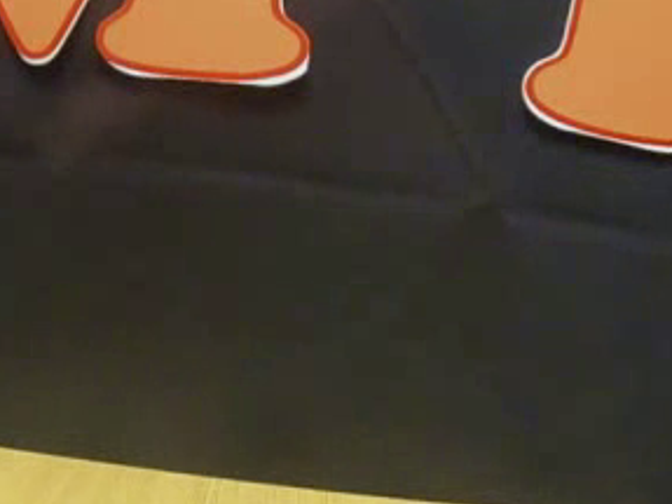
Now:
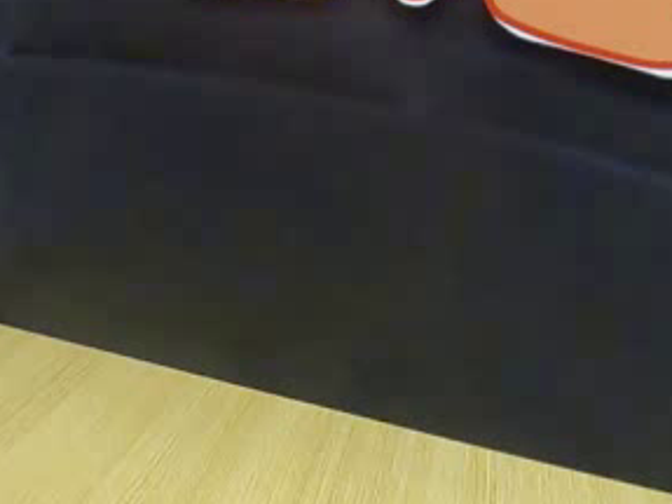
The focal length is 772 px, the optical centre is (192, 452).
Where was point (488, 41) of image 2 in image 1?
[112, 82]
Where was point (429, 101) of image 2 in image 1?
[72, 148]
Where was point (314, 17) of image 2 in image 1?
out of view
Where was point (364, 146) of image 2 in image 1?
[25, 199]
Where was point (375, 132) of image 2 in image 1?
[33, 185]
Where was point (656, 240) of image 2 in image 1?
[309, 242]
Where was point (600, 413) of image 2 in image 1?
[301, 421]
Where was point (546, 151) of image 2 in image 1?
[185, 176]
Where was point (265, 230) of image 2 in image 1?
out of view
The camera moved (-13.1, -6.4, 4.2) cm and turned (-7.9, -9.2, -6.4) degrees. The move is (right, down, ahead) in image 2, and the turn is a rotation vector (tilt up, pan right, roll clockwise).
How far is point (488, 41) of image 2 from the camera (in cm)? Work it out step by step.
Match in image 1: (112, 82)
Lens distortion: too large to triangulate
Depth by eye: about 40.7 cm
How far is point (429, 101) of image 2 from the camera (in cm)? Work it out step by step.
Match in image 1: (72, 148)
Lens distortion: too large to triangulate
Depth by eye: about 45.3 cm
